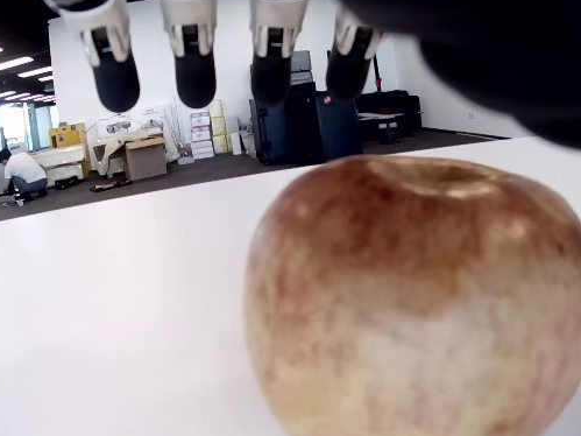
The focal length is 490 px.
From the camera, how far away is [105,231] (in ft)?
1.33

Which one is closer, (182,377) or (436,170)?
(436,170)

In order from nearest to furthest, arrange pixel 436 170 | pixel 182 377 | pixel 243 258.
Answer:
pixel 436 170, pixel 182 377, pixel 243 258

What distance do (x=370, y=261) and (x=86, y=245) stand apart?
0.34m

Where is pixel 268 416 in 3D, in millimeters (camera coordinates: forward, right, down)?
(136, -6, 59)

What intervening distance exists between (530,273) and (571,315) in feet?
0.04

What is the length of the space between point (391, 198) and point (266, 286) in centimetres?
2.6

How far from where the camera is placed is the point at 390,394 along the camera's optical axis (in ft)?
0.23

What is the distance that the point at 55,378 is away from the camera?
0.540 feet

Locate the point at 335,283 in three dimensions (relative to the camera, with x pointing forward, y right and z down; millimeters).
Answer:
(73, 7, 10)

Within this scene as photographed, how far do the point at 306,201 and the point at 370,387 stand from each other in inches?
1.33

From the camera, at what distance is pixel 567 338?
0.230 ft

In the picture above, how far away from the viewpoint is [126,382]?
0.527ft

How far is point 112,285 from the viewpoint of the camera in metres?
0.27

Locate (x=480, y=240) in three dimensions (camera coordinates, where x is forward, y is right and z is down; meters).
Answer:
(0.070, 0.029, 0.003)

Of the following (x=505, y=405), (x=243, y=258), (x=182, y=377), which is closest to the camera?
(x=505, y=405)

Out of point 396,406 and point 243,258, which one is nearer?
point 396,406

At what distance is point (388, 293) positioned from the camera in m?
0.07

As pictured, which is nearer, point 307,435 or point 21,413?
point 307,435

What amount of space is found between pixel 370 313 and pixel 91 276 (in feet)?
0.85

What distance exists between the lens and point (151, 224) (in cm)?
41.2

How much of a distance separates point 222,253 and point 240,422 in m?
0.18

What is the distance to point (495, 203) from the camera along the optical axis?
0.08 meters
